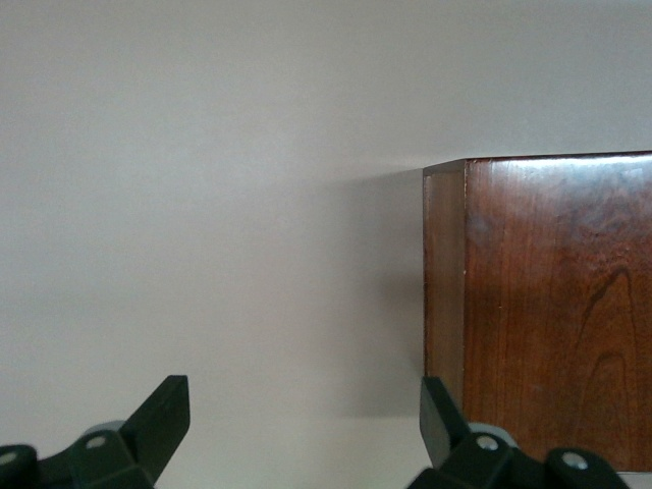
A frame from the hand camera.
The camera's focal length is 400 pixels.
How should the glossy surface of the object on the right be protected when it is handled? Grip gently and avoid scratching it.
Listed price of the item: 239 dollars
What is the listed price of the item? The listed price of the item is 239 dollars.
How far does the camera sit from pixel (38, 100)? Roughly is fine. Spell it out. twenty-four inches
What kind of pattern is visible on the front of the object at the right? Wood grain with arched lines
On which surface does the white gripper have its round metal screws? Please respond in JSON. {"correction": "The gripper is black, not white.", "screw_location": "on the upper surfaces of its fingers"}
